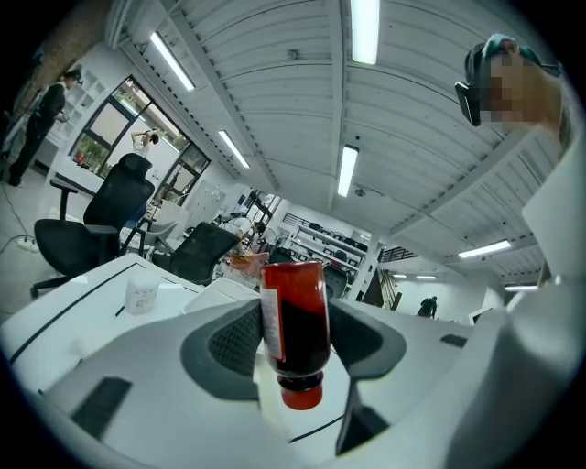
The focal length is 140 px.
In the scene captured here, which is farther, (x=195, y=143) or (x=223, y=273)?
(x=195, y=143)

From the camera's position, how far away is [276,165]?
3.31 meters

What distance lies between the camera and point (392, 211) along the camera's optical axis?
8.884 ft

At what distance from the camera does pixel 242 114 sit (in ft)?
6.71

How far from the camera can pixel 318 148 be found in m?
2.21

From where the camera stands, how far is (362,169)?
2134 millimetres

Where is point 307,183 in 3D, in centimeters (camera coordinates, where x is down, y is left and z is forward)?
(-129.1, -34.3, 346.8)

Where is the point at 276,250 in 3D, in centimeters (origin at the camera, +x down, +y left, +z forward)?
(41.0, 39.9, 318.9)

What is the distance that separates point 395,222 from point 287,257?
9.236ft

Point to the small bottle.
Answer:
(295, 316)

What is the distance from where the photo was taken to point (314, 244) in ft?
11.70

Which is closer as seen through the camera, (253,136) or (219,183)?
(253,136)

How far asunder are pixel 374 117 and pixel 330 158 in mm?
1104

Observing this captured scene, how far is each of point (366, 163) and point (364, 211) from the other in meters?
1.61

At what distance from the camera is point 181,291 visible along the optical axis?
0.34 metres

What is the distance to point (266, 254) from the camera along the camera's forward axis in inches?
110.88

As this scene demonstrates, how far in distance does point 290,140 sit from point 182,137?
3.15 meters

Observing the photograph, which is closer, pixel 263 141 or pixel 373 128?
pixel 373 128
